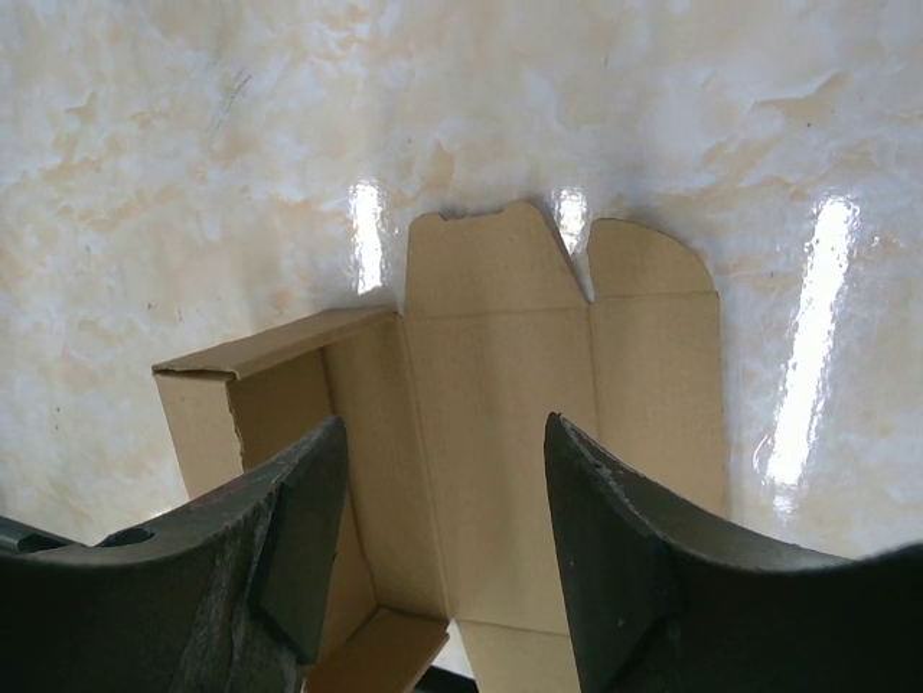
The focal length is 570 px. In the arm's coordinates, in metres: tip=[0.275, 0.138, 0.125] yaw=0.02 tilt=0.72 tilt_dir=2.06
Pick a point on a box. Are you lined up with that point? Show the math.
Box: pixel (443, 389)
Where the gripper would land if lowered straight down: (544, 340)
Gap right in the image ≈ -0.049 m
Gap up in the image ≈ -0.028 m
Image right, in the arm's axes = (cos(yaw), sin(yaw)) = (cos(0.02), sin(0.02)) = (1.000, 0.020)
Image up, in the arm's axes = (-sin(yaw), cos(yaw)) = (-0.020, 1.000)
Move = gap right × image right + gap up × image up = -0.049 × (1.000, 0.020) + (-0.028) × (-0.020, 1.000) = (-0.048, -0.029) m
New position = tip + move = (0.275, 0.138) + (-0.048, -0.029) = (0.227, 0.109) m
Length of the move = √((-0.048)² + (-0.029)²) = 0.056 m
Lined up (within 0.02 m)? 0.056 ≥ 0.02, so no
